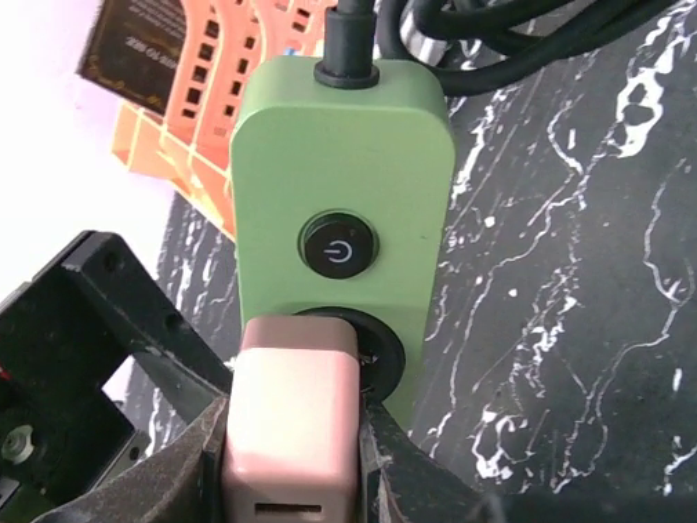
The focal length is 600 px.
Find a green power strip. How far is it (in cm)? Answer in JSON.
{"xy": [338, 153], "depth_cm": 11.1}
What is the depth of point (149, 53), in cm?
53.3
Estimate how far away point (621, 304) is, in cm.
29.6
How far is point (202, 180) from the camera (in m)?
0.529
